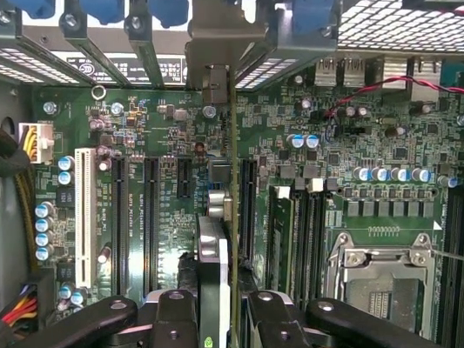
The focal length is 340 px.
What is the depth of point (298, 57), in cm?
12.4
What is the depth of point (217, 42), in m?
0.114
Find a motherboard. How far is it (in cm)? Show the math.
Position in the image: (343, 189)
Edge pixels: (37, 186), (447, 212)
Apparent size = √((447 - 37)² + (212 - 186)²) = 411 px
Real size ≈ 27.3 cm
Depth = focal length · real size / apparent size = 340 · 27.3 / 411 = 22.6 cm
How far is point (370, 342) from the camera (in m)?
0.084
